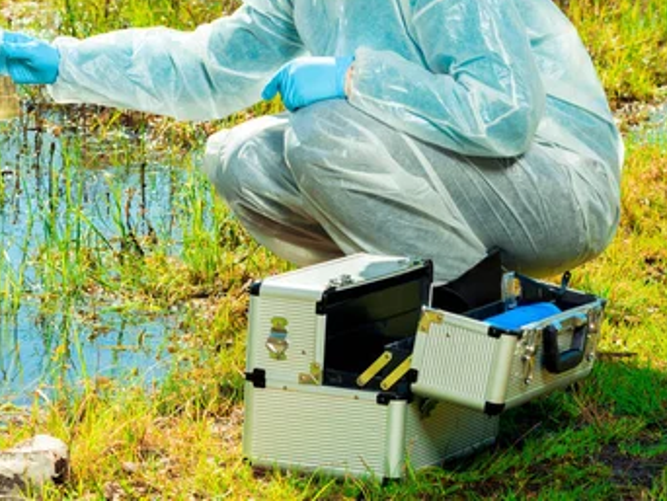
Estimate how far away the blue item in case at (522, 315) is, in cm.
643.8
